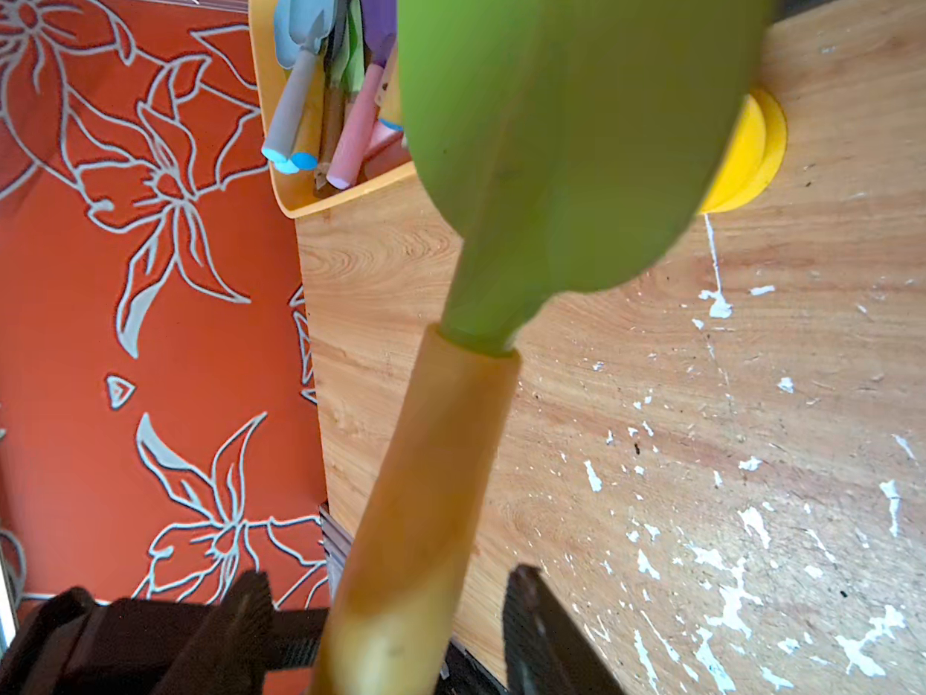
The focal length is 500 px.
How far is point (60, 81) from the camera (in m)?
0.61
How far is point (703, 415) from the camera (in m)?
0.27
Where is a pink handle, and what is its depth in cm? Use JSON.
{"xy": [357, 130], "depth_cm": 42.6}
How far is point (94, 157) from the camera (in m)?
0.63
